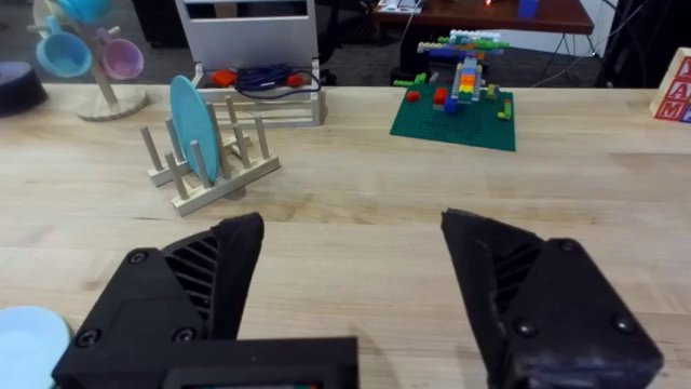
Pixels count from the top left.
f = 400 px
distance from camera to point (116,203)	43.4 centimetres.
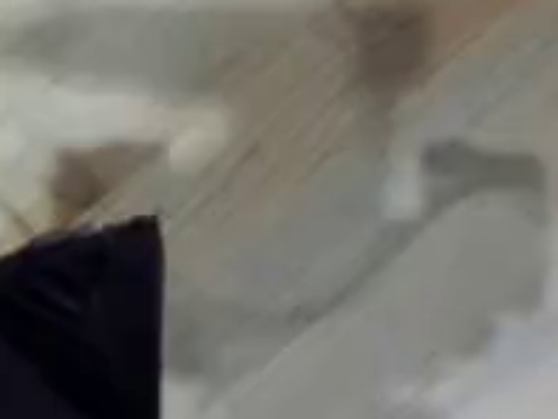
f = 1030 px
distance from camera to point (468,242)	41.9 centimetres.
